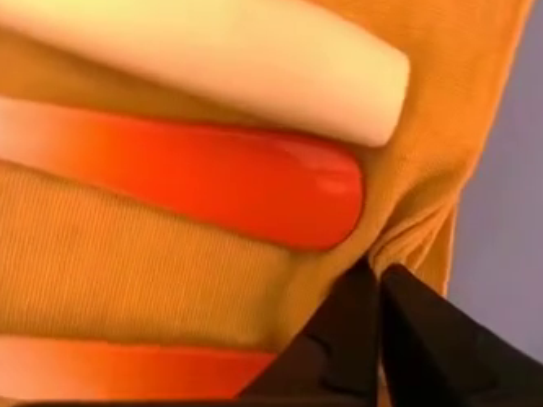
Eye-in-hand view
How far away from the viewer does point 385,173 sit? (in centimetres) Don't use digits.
nine centimetres

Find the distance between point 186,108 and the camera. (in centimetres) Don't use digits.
nine centimetres

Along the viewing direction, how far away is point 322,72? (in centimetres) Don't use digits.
nine centimetres

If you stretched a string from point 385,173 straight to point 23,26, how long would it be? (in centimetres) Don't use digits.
six centimetres

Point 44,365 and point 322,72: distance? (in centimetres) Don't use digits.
seven centimetres

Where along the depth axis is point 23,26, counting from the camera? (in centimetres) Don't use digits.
nine centimetres

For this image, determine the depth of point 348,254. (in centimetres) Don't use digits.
ten centimetres

